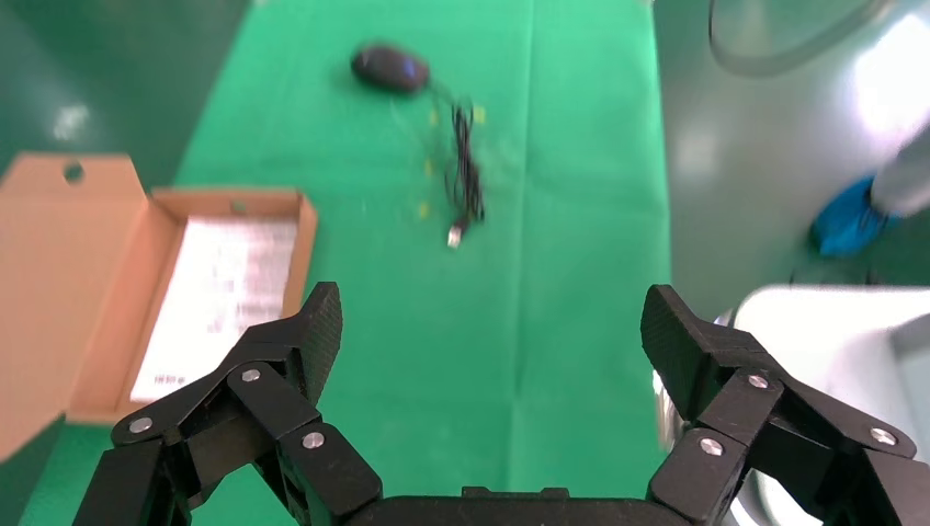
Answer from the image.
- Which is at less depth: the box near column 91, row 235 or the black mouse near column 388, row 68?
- the box
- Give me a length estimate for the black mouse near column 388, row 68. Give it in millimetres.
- about 97 millimetres
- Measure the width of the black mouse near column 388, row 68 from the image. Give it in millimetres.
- about 52 millimetres
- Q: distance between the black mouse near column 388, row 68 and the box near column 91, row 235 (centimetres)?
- about 37.9 centimetres
